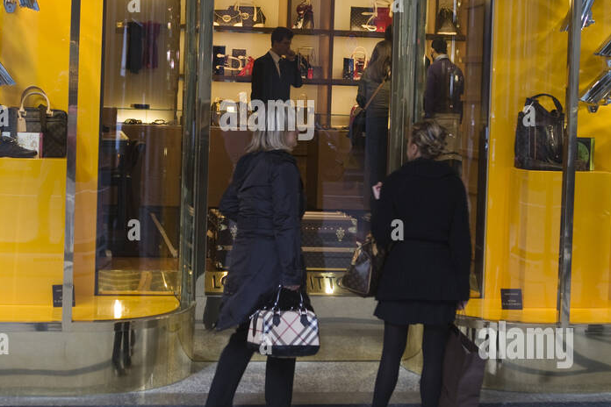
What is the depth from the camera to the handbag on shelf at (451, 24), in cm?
626.2
